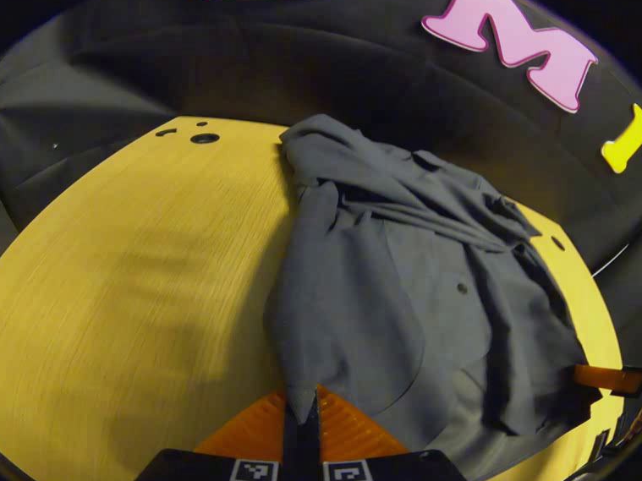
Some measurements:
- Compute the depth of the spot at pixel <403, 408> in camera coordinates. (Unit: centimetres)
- In this image, the depth of the spot at pixel <403, 408> is roughly 15.2 cm.
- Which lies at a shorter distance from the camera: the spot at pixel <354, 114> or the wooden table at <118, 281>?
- Checking the spot at pixel <354, 114> against the wooden table at <118, 281>, the one with less depth is the wooden table at <118, 281>.
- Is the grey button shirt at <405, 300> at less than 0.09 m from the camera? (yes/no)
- No
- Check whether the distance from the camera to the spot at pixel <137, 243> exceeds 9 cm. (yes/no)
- Yes
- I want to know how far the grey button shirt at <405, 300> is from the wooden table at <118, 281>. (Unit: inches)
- Straight-line distance, the grey button shirt at <405, 300> to the wooden table at <118, 281>: 10.0 in.
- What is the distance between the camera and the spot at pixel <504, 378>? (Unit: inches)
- The distance between the lens and the spot at pixel <504, 378> is 7.2 in.
